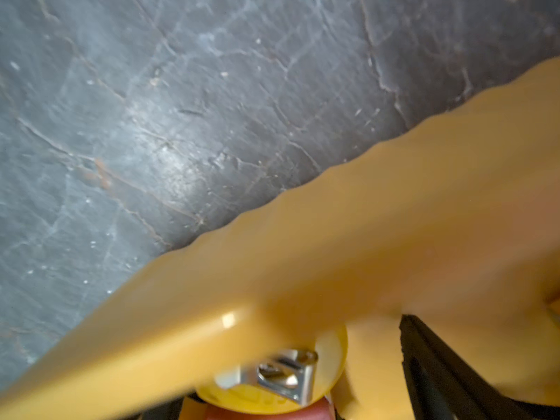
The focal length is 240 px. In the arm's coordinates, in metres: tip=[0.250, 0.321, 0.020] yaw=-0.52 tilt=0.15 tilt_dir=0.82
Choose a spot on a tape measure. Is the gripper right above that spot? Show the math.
Tape measure: at (273, 377)
Going straight down, the gripper lands at: (296, 338)
Gap right in the image ≈ -0.008 m
Gap up in the image ≈ 0.001 m
Image right, in the arm's axes = (cos(yaw), sin(yaw)) = (cos(-0.52), sin(-0.52)) = (0.868, -0.497)
Image up, in the arm's axes = (-sin(yaw), cos(yaw)) = (0.497, 0.868)
Move = gap right × image right + gap up × image up = -0.008 × (0.868, -0.497) + 0.001 × (0.497, 0.868) = (-0.006, 0.005) m
Goal = tip + move = (0.250, 0.321) + (-0.006, 0.005) = (0.244, 0.326) m
Distance to move = √((-0.006)² + 0.005²) = 0.008 m
Lined up (within 0.02 m)? 0.008 < 0.02, so yes
